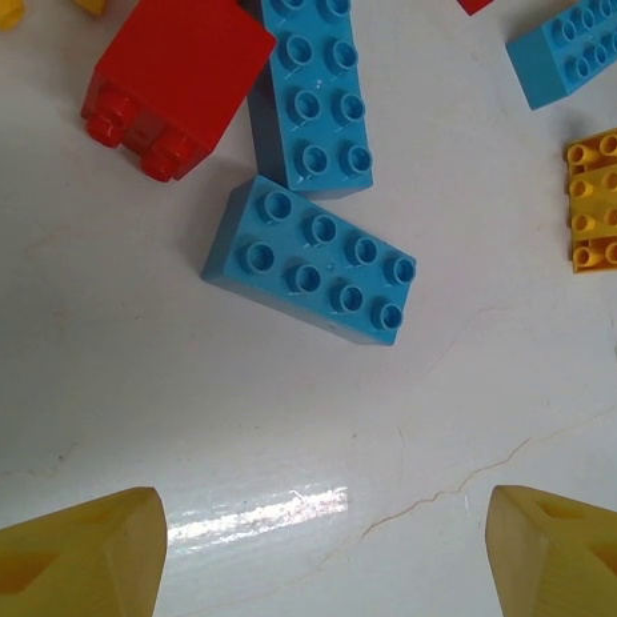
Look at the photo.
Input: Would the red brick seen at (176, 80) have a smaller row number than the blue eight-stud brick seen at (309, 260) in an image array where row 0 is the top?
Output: Yes.
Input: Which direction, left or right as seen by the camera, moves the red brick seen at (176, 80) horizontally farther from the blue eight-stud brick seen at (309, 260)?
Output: Left.
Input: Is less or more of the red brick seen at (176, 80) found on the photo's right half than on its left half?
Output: Less.
